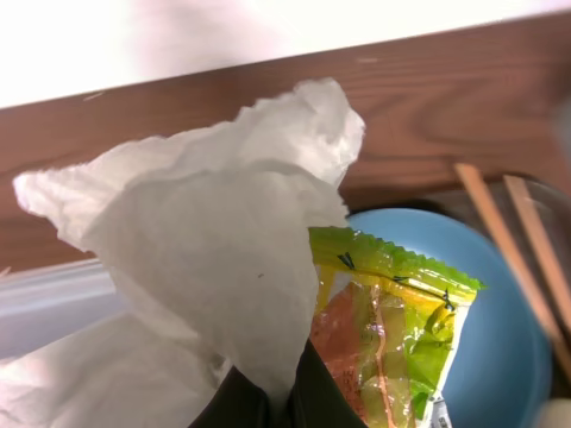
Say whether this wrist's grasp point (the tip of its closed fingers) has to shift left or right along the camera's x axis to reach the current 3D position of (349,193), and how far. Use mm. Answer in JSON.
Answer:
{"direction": "right", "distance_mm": 63}

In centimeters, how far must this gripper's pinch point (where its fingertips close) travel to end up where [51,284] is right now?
32.4

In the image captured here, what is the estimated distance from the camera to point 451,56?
1.345 ft

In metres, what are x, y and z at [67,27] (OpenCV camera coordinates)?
(-0.180, -0.153, 0.311)

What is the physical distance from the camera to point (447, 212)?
364mm

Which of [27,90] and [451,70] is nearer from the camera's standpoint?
[27,90]

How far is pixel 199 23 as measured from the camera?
0.339m

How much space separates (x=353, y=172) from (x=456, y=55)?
0.577 ft

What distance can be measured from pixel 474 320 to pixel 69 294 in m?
0.353

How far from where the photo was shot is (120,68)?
0.371 meters

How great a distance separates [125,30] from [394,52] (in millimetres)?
266

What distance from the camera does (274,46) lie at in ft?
1.274

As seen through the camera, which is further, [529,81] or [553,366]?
[529,81]

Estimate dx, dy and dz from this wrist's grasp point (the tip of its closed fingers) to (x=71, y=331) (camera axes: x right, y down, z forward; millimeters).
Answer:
(-184, 69, 236)

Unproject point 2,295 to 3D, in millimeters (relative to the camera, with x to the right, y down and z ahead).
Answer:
(-254, 73, 338)

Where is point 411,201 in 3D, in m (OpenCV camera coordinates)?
(0.118, -0.012, 0.367)

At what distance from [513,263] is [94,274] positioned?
0.373m

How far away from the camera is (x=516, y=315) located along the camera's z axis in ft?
0.987

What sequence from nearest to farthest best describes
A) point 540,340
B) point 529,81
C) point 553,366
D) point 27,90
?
point 540,340
point 553,366
point 27,90
point 529,81

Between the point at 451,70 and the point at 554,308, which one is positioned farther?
the point at 451,70

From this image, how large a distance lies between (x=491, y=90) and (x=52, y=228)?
455 mm

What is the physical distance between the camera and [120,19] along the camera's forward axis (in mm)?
317

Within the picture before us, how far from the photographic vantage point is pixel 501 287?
308mm

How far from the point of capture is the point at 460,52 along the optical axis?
41.2 centimetres

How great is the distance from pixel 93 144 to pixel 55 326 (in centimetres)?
17.4

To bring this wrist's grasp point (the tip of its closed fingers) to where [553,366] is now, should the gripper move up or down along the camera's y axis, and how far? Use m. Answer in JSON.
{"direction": "down", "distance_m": 0.096}

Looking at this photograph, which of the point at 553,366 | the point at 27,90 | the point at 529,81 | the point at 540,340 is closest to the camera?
the point at 540,340
